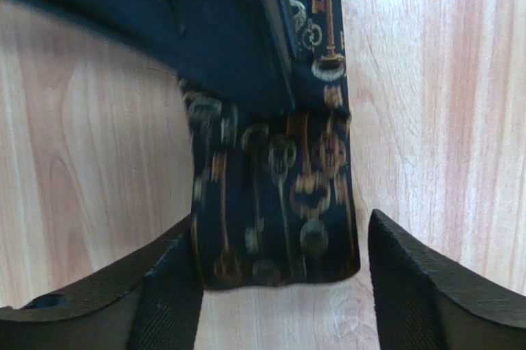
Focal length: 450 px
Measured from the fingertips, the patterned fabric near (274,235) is 2.7cm away.
